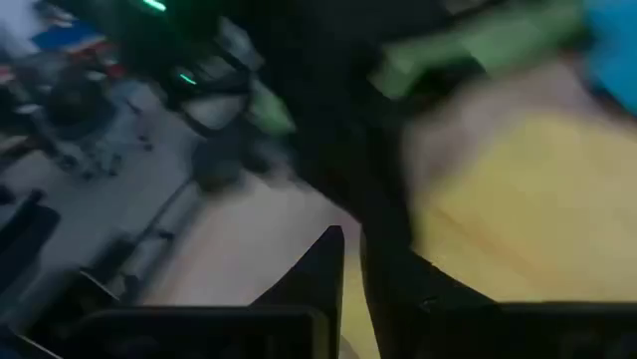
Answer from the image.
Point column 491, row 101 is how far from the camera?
Approx. 27.2 centimetres
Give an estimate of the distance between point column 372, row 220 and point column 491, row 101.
Approx. 17.6 centimetres
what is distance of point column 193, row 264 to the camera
Approx. 23.7 centimetres
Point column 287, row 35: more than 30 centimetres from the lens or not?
No
